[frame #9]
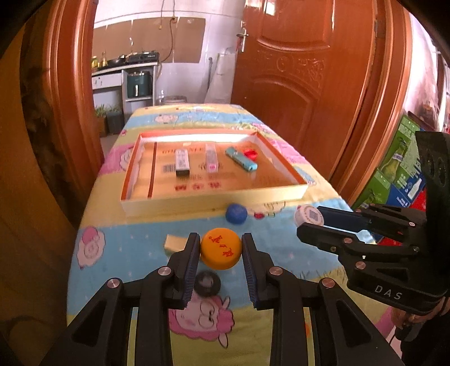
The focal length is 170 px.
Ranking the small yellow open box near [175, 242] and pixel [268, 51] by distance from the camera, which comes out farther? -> pixel [268, 51]
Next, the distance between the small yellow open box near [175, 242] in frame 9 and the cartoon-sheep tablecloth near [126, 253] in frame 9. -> approximately 6.6cm
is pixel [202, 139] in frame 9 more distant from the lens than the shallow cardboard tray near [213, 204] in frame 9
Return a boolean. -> true
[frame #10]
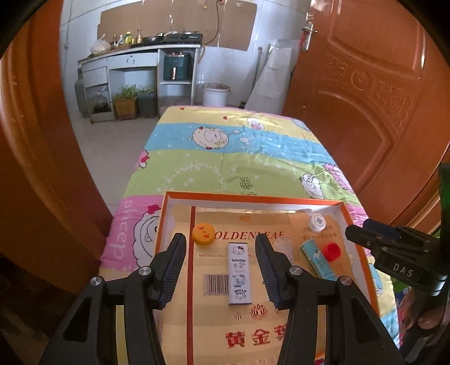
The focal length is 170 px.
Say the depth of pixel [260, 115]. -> approximately 53.6cm
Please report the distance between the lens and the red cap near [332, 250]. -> approximately 21.6cm
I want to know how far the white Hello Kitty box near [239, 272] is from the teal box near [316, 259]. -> approximately 11.4cm
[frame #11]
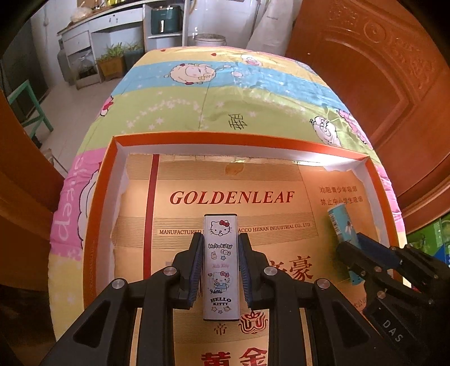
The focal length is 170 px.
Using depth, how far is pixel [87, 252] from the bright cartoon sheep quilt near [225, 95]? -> approximately 25.0cm
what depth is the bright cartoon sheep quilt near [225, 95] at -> approximately 22.6cm
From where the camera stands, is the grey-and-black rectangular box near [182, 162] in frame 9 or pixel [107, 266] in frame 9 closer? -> pixel [107, 266] in frame 9
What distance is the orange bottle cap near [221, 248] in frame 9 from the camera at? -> approximately 11.4cm
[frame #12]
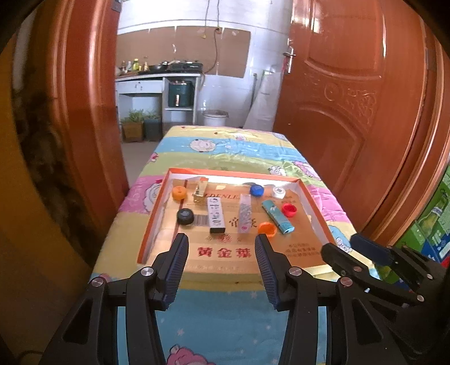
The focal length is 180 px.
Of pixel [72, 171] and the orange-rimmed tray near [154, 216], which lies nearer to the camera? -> pixel [72, 171]
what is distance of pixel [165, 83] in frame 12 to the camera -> approximately 145.4cm
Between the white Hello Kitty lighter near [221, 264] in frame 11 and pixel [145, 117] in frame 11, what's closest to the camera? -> the white Hello Kitty lighter near [221, 264] in frame 11
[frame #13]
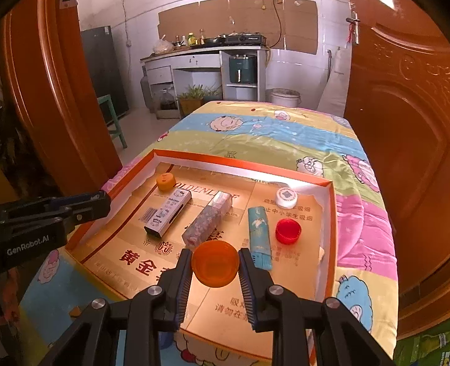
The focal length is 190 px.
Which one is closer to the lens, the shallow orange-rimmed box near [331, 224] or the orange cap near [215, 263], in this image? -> the orange cap
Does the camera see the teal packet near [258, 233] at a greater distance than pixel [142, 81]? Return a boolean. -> false
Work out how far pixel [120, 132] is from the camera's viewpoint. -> approximately 147.4cm
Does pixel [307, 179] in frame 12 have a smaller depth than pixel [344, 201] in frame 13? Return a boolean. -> false
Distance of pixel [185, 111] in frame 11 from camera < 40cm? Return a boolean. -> true
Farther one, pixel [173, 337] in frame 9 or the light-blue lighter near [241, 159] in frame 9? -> the light-blue lighter near [241, 159] in frame 9
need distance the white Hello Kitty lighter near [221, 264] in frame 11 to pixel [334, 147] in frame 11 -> approximately 16.8cm
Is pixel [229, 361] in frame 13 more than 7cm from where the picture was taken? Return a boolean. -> true
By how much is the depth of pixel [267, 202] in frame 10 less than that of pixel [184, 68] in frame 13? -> 143.4cm
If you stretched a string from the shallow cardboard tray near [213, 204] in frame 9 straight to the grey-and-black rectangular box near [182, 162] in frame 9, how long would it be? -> approximately 11.4cm
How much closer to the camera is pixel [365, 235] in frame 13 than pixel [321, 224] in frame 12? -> 9.1cm
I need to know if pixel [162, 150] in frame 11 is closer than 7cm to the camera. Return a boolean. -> false
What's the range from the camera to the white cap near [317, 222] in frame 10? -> approximately 24.7cm
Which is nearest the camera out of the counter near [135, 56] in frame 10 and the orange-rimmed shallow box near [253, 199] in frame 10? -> the orange-rimmed shallow box
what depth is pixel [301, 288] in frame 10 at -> approximately 6.3cm
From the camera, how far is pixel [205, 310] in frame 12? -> approximately 17.4cm
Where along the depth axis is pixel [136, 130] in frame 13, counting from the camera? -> approximately 186.8cm
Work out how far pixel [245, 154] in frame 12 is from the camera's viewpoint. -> approximately 53.0cm
